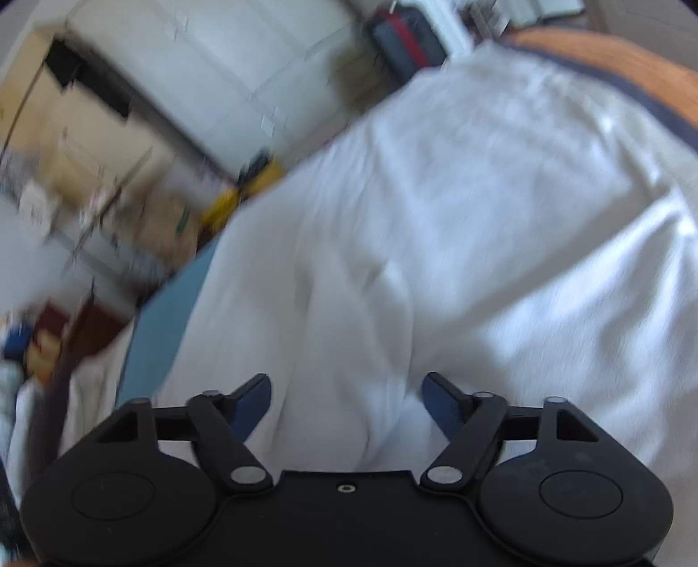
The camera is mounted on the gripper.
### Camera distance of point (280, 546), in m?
0.039m

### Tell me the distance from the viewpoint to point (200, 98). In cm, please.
142.1cm

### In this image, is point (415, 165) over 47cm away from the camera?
No

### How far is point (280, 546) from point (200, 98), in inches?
73.8in

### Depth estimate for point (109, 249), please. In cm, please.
170.5cm

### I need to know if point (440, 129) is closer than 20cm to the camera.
No

